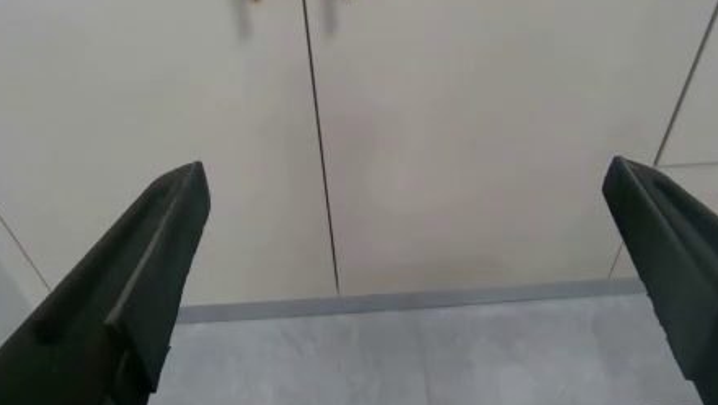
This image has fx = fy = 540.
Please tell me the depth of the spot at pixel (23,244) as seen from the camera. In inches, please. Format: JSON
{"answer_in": 25.3}

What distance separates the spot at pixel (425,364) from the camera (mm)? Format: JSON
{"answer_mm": 787}

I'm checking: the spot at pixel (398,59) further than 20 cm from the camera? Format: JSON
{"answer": true}

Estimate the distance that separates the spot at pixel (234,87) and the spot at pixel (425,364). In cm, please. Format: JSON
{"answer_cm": 49.7}

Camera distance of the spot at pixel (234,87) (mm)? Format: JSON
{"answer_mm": 524}

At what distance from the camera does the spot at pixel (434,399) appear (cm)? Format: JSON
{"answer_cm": 75.0}

